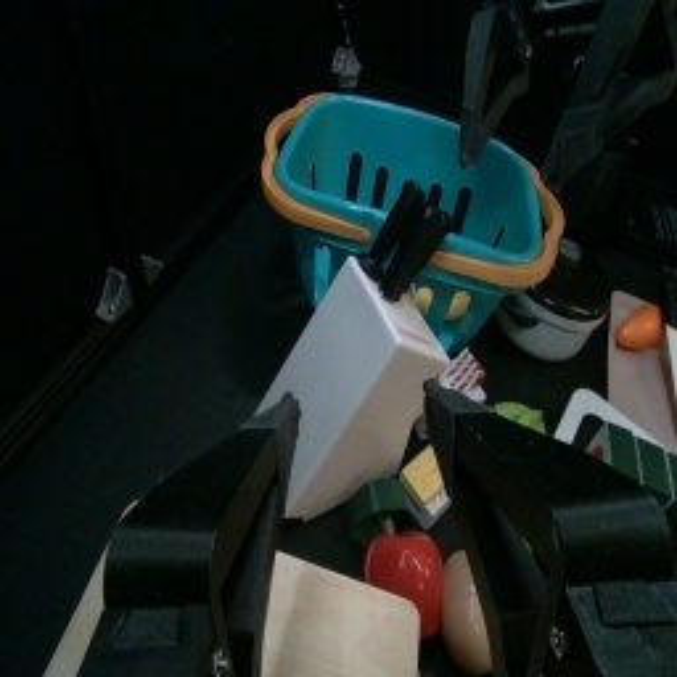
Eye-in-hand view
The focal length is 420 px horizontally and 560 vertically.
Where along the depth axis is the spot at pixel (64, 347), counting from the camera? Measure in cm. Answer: 34 cm
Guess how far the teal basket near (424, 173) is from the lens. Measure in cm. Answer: 46 cm
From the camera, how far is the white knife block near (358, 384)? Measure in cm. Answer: 27 cm
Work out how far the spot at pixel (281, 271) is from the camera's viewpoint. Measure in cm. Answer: 47 cm
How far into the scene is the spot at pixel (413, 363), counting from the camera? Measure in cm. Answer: 27 cm
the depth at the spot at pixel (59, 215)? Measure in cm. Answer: 31 cm
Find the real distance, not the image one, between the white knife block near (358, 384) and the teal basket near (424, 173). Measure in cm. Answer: 27 cm
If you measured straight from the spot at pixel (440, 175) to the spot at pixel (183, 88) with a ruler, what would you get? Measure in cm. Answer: 27 cm
